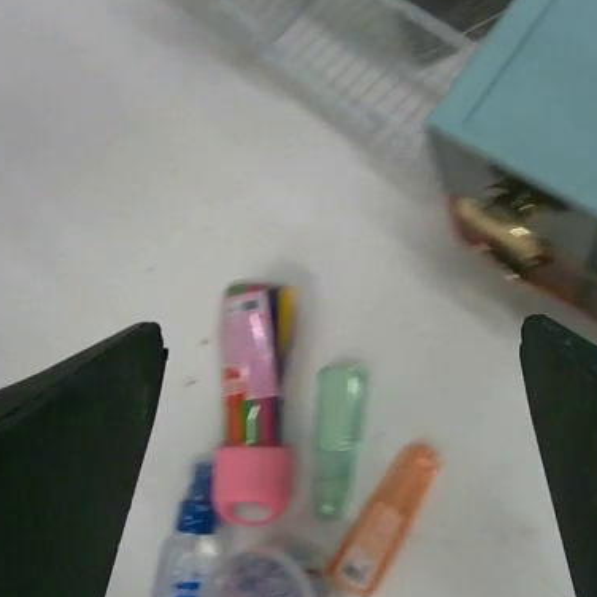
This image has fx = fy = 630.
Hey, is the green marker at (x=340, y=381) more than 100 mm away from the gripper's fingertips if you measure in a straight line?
yep

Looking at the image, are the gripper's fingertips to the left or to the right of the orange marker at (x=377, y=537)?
left

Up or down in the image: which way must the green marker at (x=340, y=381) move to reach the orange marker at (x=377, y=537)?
down

